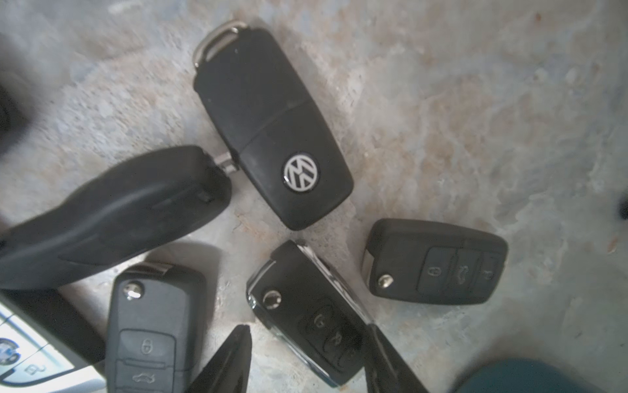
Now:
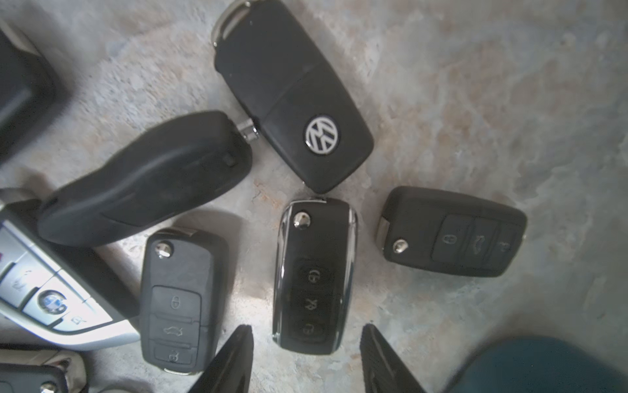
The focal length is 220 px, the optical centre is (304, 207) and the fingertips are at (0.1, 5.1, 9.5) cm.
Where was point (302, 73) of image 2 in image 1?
[284, 109]
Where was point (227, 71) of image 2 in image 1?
[206, 97]
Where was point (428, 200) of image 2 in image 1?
[412, 233]
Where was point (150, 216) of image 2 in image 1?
[117, 255]
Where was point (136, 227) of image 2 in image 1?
[102, 265]
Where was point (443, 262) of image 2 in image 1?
[429, 294]
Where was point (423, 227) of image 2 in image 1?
[408, 261]
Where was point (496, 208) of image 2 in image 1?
[478, 237]
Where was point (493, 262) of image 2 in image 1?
[478, 291]
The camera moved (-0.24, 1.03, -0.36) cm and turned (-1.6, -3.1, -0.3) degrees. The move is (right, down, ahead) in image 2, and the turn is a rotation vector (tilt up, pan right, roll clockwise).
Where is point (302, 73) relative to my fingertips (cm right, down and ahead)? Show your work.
Same point in image 1: (284, 109)
Lens distortion: small, but non-square pixels can throw off triangulation
Depth by eye ≈ 8.1 cm
Right of the camera ≈ -0.1 cm
Down from the camera ≈ -4.6 cm
From the fingertips = (right, down, depth) - fingertips = (-0.1, -4.6, 8.1) - (0.1, 5.1, 9.5) = (-0.2, -9.7, -1.4) cm
Between the fingers? no
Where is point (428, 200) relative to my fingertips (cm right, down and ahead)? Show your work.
Same point in image 1: (412, 233)
Lens distortion: small, but non-square pixels can throw off triangulation
Depth by eye ≈ 9.2 cm
Right of the camera = (x - centre x) × depth / focal length = (428 - 304) × 9.2 / 220 = 5.2 cm
Down from the camera = (y - centre y) × depth / focal length = (200 - 207) × 9.2 / 220 = -0.3 cm
From the fingertips = (right, down, depth) - fingertips = (5.2, -0.3, 9.2) - (0.1, 5.1, 9.5) = (5.1, -5.4, -0.3) cm
Between the fingers? no
